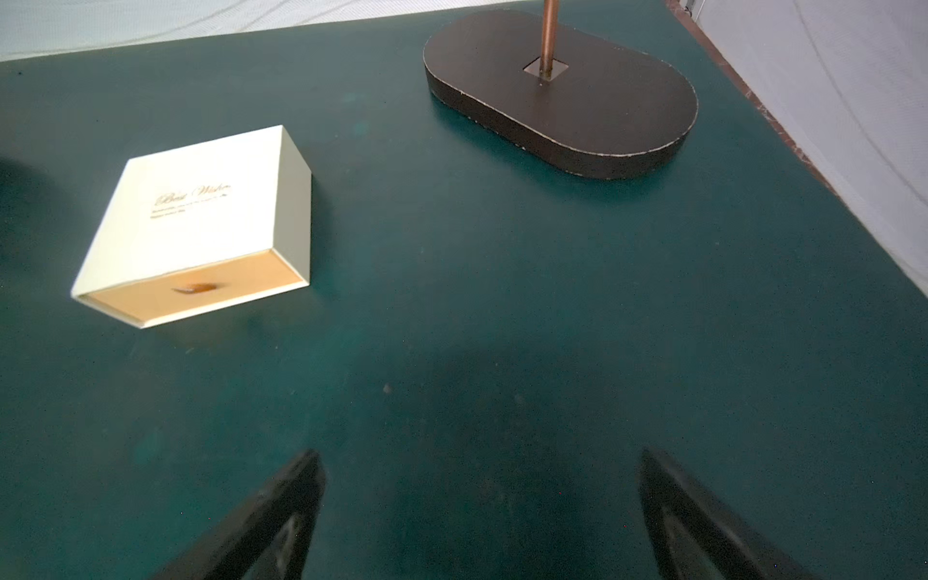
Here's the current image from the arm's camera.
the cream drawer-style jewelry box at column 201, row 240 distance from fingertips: 0.18 m.
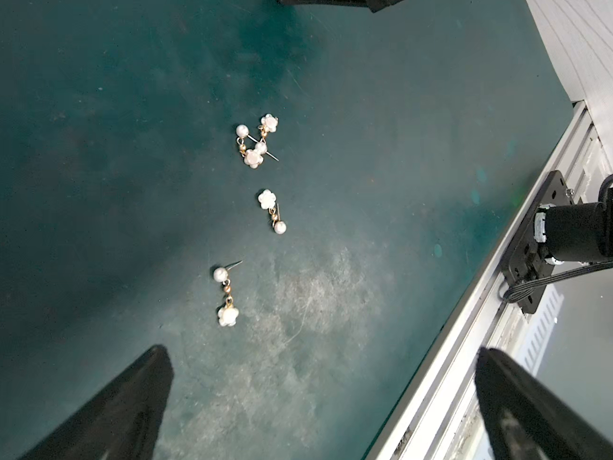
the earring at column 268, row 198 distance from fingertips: 0.13 m.
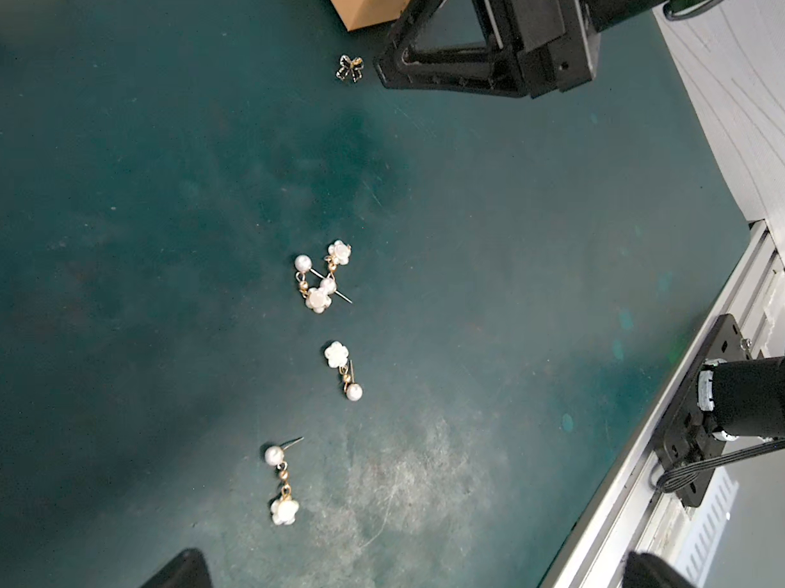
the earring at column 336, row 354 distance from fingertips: 0.13 m.
